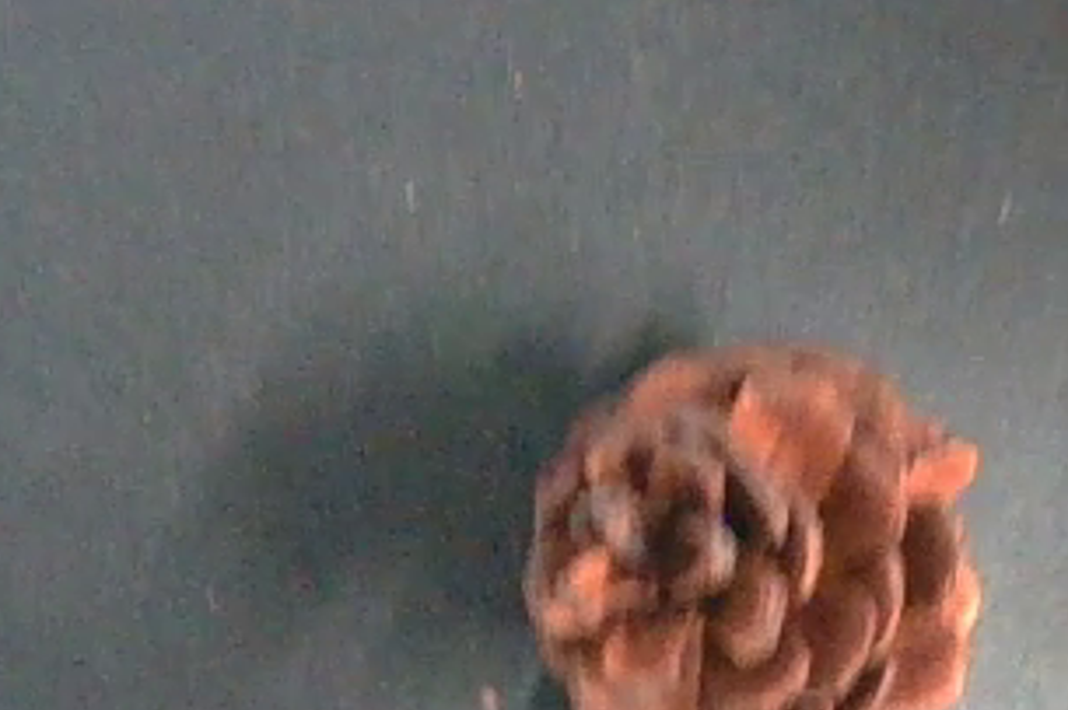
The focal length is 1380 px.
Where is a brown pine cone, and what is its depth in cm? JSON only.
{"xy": [751, 571], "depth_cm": 9.9}
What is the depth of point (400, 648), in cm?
13.0
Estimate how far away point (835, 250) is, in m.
0.143
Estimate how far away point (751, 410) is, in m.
0.103
